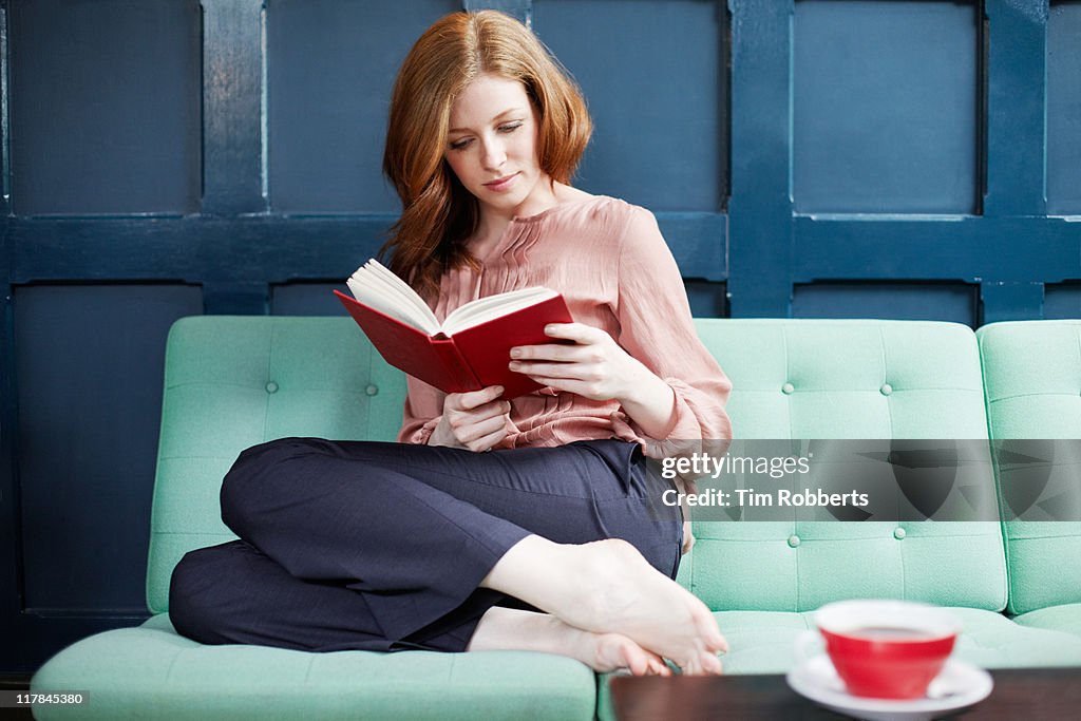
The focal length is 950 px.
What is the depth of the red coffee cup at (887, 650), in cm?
64.6
